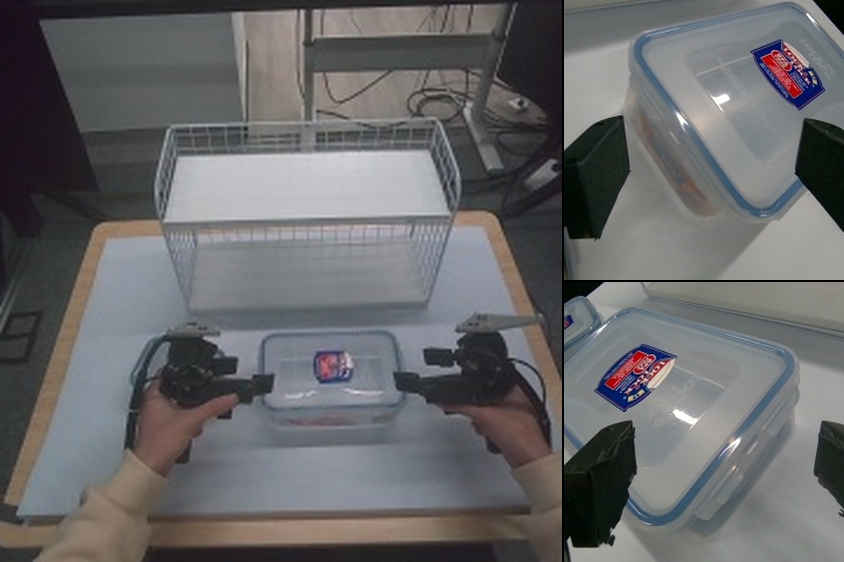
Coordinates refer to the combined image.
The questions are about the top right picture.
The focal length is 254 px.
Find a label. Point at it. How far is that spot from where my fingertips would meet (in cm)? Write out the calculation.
Where the fingertips would meet: at (707, 129), depth ≈ 10.8 cm
Label: at (788, 72), depth ≈ 17.7 cm
Forward = object depth - fingertip depth = 17.7 - 10.8 = 6.9 cm
Right of the fingertips ≈ 6.0 cm
Down from the fingertips ≈ -4.2 cm
Distance = sqrt(forward^2 + right^2 + down^2) = sqrt(6.9^2 + 6.0^2 + (-4.2)^2) = 10.1 cm
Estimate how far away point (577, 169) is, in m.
0.07
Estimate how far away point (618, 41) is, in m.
0.22
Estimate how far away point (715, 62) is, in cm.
15.4
